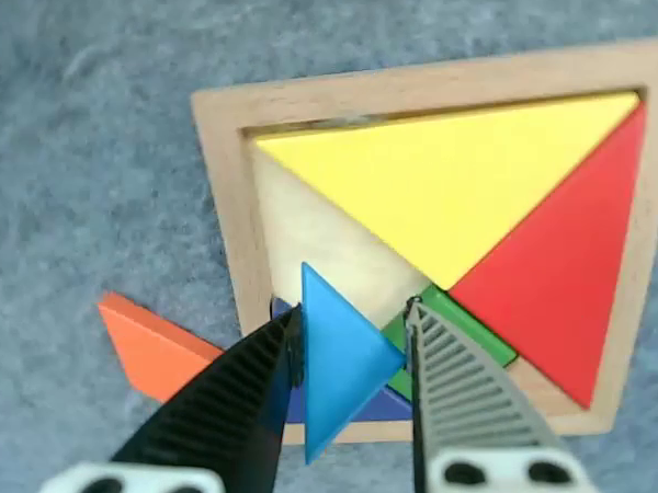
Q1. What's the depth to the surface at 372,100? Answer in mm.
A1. 123 mm

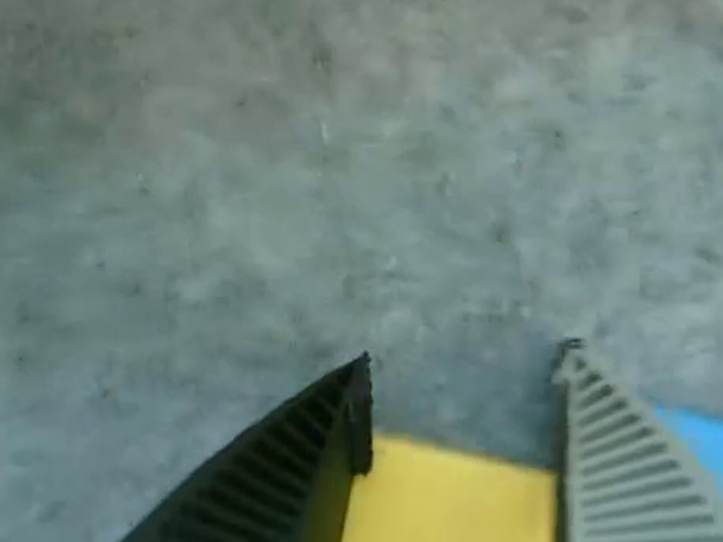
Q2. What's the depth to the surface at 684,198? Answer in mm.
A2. 127 mm

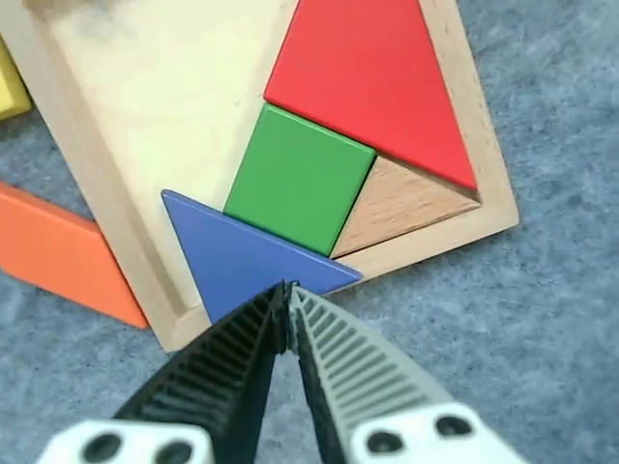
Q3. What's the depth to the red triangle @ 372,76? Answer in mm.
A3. 124 mm

